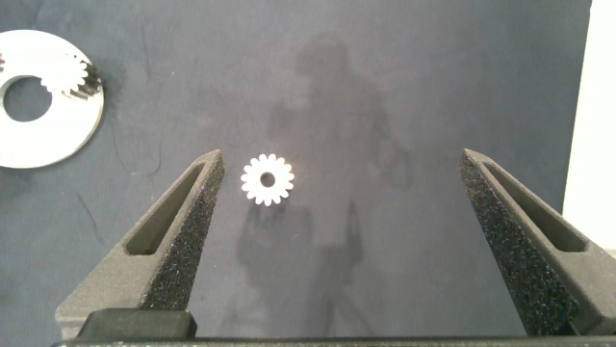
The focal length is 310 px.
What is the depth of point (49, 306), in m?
0.303
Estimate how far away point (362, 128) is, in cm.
35.2
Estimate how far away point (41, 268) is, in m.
0.306
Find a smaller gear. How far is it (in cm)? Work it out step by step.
Pixel: (268, 176)
Edges: (242, 180), (292, 180)
Apparent span = 292 − 242 = 50 px
Physical span ≈ 4.8 cm
Distance = focal length × physical span / apparent span = 310 × 4.8 / 50 = 29.8 cm
